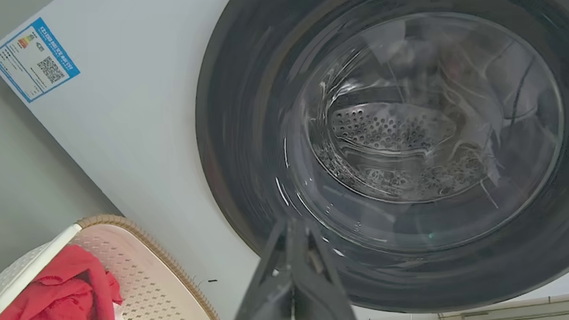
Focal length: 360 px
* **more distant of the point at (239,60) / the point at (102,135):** The point at (102,135).
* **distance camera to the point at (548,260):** 41 centimeters.
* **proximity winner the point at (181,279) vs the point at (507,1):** The point at (507,1).
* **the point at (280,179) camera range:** 45 centimeters.
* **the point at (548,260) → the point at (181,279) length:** 46 centimeters.
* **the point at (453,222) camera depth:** 48 centimeters.
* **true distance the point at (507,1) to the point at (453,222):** 28 centimeters.
